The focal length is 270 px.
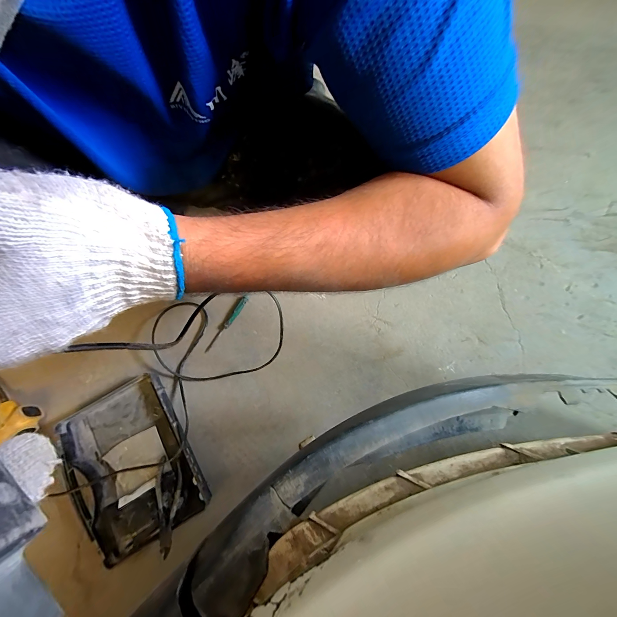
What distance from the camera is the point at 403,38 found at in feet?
0.398

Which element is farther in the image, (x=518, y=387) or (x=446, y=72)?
(x=518, y=387)

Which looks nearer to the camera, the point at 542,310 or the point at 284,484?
the point at 284,484

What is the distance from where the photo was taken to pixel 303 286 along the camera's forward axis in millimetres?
165

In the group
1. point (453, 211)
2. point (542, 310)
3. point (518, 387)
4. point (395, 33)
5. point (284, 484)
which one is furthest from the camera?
point (542, 310)

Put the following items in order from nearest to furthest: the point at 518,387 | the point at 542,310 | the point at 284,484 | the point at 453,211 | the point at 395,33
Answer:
the point at 395,33
the point at 453,211
the point at 284,484
the point at 518,387
the point at 542,310

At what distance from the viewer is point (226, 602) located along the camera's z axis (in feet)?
0.446

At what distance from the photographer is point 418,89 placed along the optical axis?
5.24 inches

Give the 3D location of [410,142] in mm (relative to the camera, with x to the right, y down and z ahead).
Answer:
(59, -95, 154)

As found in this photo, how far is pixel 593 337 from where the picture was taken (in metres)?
0.536

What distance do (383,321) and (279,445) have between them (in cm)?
32.6

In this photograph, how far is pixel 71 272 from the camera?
0.104 metres

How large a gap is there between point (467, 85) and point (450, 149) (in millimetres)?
27

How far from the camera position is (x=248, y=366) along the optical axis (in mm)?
560

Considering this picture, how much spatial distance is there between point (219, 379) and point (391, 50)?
1.839 ft

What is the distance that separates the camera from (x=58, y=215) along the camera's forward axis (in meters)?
0.096

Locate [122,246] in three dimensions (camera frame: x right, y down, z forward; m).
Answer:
(-0.081, -0.027, 0.117)

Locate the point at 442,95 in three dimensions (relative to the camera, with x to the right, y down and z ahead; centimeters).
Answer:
(6.7, -10.7, 13.4)

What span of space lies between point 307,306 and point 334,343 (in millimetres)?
98

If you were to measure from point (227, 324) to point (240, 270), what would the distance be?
456 millimetres

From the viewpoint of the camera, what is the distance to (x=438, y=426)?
33.3 cm
